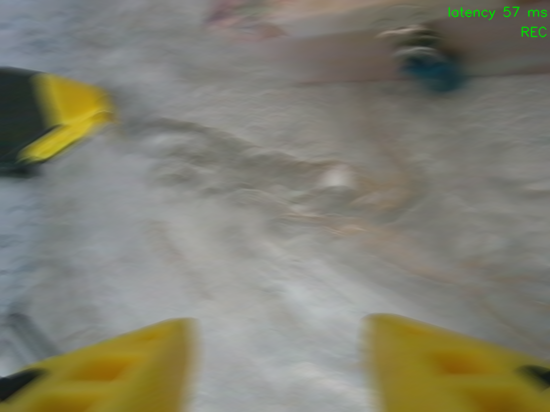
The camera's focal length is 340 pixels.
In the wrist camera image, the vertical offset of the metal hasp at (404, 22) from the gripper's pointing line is 0.083 m up.
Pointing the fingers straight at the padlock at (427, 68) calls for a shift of 0.078 m right and 0.063 m up.
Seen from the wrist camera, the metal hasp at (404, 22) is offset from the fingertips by 0.058 m right.
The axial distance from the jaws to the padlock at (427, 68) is 0.118 m.
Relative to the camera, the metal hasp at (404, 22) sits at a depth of 0.151 m.
